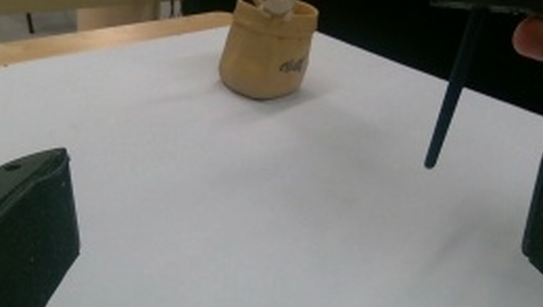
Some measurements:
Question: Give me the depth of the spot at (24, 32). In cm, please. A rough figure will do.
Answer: 222 cm

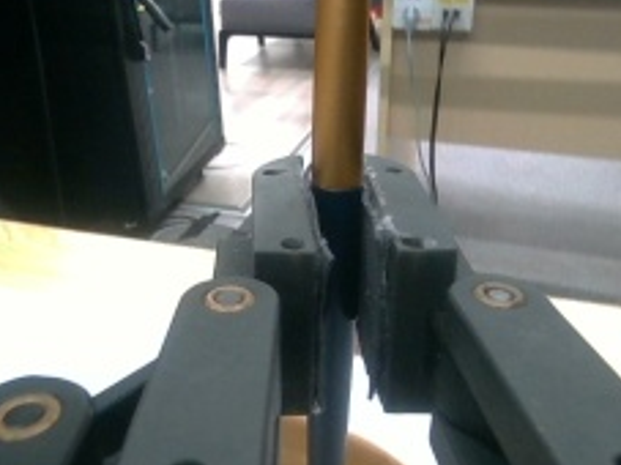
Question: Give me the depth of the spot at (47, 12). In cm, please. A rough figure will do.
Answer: 120 cm

